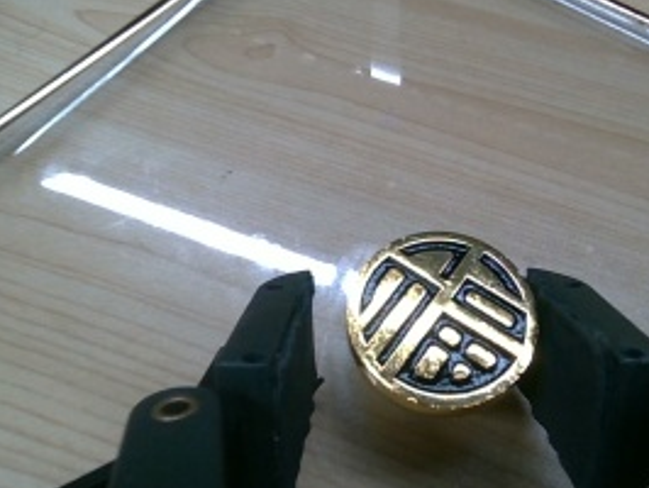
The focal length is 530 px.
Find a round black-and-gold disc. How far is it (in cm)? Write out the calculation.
Position in the image: (442, 323)
Edge pixels: (354, 350), (530, 291)
Size in pixels = sqrt((530 - 354)^2 + (350 - 291)^2) = 186 px
Real size: about 2.7 cm
Distance = focal length * real size / size in pixels = 530 * 2.7 / 186 = 7.7 cm
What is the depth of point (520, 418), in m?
0.111
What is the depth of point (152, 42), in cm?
16.0
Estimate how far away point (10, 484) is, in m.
0.105
